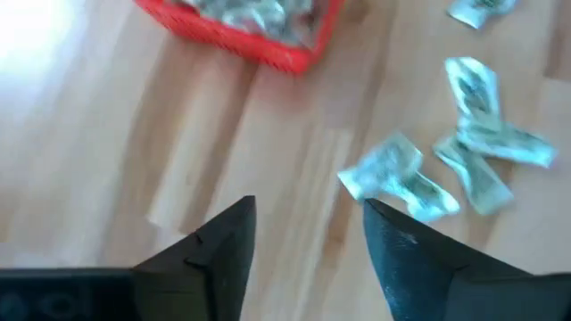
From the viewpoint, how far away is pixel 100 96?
242mm

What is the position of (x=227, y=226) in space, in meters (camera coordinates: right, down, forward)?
(-0.017, 0.018, 0.080)

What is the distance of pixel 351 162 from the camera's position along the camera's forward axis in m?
0.223

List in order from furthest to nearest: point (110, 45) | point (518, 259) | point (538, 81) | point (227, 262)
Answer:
point (110, 45)
point (538, 81)
point (518, 259)
point (227, 262)

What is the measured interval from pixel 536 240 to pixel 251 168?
0.216 m

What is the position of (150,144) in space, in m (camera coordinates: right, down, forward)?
(-0.111, -0.015, 0.233)

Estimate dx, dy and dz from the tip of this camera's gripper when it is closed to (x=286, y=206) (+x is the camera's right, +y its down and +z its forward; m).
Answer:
(-0.011, 0.014, 0.110)

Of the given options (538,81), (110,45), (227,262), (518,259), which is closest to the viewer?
(227,262)

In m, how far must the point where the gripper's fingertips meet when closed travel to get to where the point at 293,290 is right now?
0.123

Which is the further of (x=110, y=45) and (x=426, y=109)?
(x=110, y=45)

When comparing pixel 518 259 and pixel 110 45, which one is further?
pixel 110 45

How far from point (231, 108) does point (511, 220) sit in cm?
22.9

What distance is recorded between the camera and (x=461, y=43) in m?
0.237

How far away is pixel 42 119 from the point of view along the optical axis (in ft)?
0.789

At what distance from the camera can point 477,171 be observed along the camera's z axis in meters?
0.213

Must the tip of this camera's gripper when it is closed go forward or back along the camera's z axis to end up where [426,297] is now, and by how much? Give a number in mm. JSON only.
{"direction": "back", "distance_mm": 39}

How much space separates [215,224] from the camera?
0.081 metres

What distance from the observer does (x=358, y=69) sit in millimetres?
237

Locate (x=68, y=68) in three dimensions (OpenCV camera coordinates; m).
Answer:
(-0.191, -0.082, 0.248)

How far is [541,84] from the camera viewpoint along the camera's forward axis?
0.227m

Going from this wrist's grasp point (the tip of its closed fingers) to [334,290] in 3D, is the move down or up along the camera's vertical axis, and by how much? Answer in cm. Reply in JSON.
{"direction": "down", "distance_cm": 7.3}

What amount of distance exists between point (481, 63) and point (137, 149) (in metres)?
0.281

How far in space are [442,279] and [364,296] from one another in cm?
15.9

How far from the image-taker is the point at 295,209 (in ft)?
0.717

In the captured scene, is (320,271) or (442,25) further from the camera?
(442,25)

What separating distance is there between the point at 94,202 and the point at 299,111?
0.584ft

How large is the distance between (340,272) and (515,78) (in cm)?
20.8
